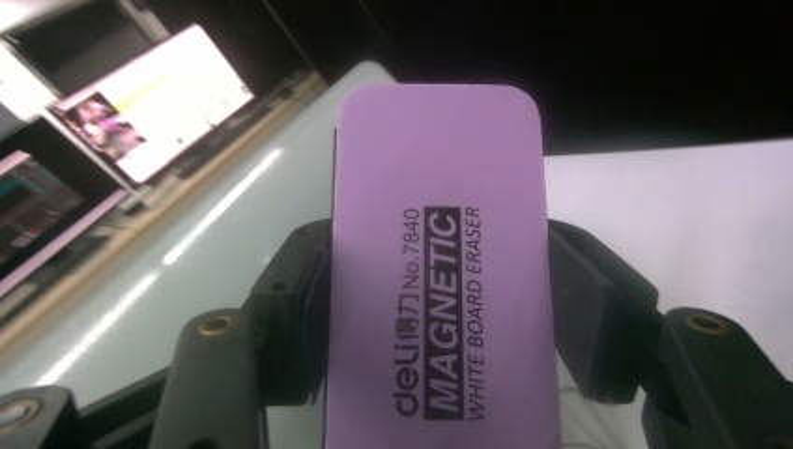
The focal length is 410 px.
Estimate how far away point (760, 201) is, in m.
0.340
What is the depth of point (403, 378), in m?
0.076
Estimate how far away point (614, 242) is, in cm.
38.7
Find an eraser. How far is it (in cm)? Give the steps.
Pixel: (442, 356)
Opposite edges: (333, 266), (547, 266)
Size in pixels = 547 - 333 = 214 px
Actual size ≈ 4.3 cm
Distance = focal length * actual size / size in pixels = 410 * 4.3 / 214 = 8.2 cm
